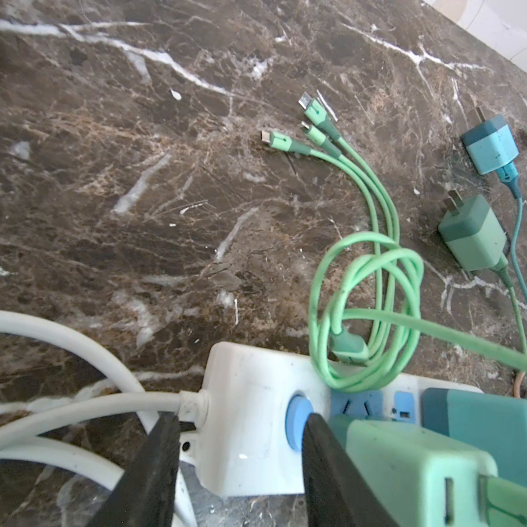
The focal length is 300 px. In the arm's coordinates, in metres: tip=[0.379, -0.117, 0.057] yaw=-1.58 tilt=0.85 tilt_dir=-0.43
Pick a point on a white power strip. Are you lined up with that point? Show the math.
White power strip: pixel (246, 383)
Spot straight below the gripper: (213, 421)
Offset right in the picture ~ 0.012 m
Offset up in the picture ~ 0.012 m
Picture right, in the arm's axes = (cos(yaw), sin(yaw)) = (cos(-1.58), sin(-1.58)) = (-0.009, -1.000)
Picture up, in the arm's axes = (-sin(yaw), cos(yaw)) = (1.000, -0.009)
Move = offset right * picture right + offset up * picture up = 0.012 * (-0.009, -1.000) + 0.012 * (1.000, -0.009) = (0.012, -0.012) m
Target = tip + move = (0.379, -0.117) + (0.012, -0.012) = (0.391, -0.129) m
Distance to move = sqrt(0.012**2 + (-0.012)**2) = 0.017 m
Lined up (within 0.02 m)? 0.017 < 0.02, so yes
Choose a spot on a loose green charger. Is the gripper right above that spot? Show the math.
Loose green charger: pixel (472, 237)
Spot straight below the gripper: (213, 421)
Offset right in the picture ~ 0.217 m
Offset up in the picture ~ 0.106 m
Picture right, in the arm's axes = (cos(yaw), sin(yaw)) = (cos(-1.58), sin(-1.58)) = (-0.009, -1.000)
Picture up, in the arm's axes = (-sin(yaw), cos(yaw)) = (1.000, -0.009)
Move = offset right * picture right + offset up * picture up = 0.217 * (-0.009, -1.000) + 0.106 * (1.000, -0.009) = (0.104, -0.218) m
Target = tip + move = (0.379, -0.117) + (0.104, -0.218) = (0.483, -0.335) m
Distance to move = sqrt(0.104**2 + (-0.218)**2) = 0.242 m
Lined up (within 0.02 m)? 0.242 >= 0.02, so no
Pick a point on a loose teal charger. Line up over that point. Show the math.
Loose teal charger: pixel (491, 146)
Spot straight below the gripper: (213, 421)
Offset right in the picture ~ 0.284 m
Offset up in the picture ~ 0.206 m
Picture right, in the arm's axes = (cos(yaw), sin(yaw)) = (cos(-1.58), sin(-1.58)) = (-0.009, -1.000)
Picture up, in the arm's axes = (-sin(yaw), cos(yaw)) = (1.000, -0.009)
Move = offset right * picture right + offset up * picture up = 0.284 * (-0.009, -1.000) + 0.206 * (1.000, -0.009) = (0.203, -0.286) m
Target = tip + move = (0.379, -0.117) + (0.203, -0.286) = (0.582, -0.403) m
Distance to move = sqrt(0.203**2 + (-0.286)**2) = 0.351 m
Lined up before moving (within 0.02 m)? 0.351 >= 0.02, so no
